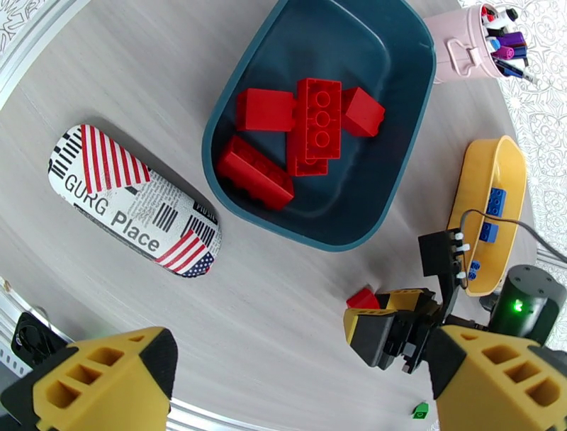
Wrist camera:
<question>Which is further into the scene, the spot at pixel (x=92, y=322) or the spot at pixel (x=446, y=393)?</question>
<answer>In terms of distance to the camera, between the spot at pixel (x=92, y=322) and the spot at pixel (x=446, y=393) the larger belongs to the spot at pixel (x=92, y=322).</answer>
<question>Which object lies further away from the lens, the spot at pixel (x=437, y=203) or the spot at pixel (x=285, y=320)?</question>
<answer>Between the spot at pixel (x=437, y=203) and the spot at pixel (x=285, y=320), the more distant from the lens is the spot at pixel (x=437, y=203).</answer>
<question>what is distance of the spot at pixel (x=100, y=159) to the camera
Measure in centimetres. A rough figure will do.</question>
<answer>The camera is separated from the spot at pixel (x=100, y=159) by 18 cm.</answer>
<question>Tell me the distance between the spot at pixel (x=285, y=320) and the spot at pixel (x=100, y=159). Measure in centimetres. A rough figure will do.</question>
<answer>As the crow flies, the spot at pixel (x=285, y=320) to the spot at pixel (x=100, y=159) is 24 cm.</answer>
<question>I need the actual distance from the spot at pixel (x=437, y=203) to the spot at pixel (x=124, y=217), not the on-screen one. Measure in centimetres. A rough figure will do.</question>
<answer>Measured in 3D, the distance from the spot at pixel (x=437, y=203) to the spot at pixel (x=124, y=217) is 38 cm.</answer>
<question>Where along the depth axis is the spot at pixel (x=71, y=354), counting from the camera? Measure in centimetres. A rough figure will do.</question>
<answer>The depth of the spot at pixel (x=71, y=354) is 6 cm.</answer>
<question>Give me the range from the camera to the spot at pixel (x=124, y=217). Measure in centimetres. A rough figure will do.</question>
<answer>The spot at pixel (x=124, y=217) appears at a camera distance of 18 cm.</answer>
